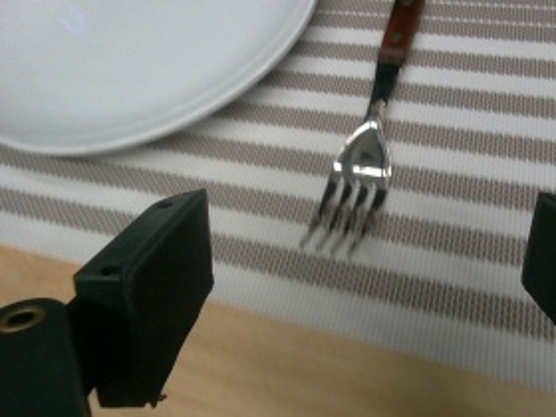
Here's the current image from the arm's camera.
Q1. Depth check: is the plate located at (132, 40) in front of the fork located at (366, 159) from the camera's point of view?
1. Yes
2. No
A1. 2.

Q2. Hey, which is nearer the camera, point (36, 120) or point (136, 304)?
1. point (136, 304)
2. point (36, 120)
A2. 1.

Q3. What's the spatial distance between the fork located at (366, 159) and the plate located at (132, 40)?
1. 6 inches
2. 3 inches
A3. 1.

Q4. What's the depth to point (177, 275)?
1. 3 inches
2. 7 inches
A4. 1.

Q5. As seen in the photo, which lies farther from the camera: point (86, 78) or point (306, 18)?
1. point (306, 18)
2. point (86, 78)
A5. 2.

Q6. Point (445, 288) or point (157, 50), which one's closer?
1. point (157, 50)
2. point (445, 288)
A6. 2.

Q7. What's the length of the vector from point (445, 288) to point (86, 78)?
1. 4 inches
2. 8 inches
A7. 2.

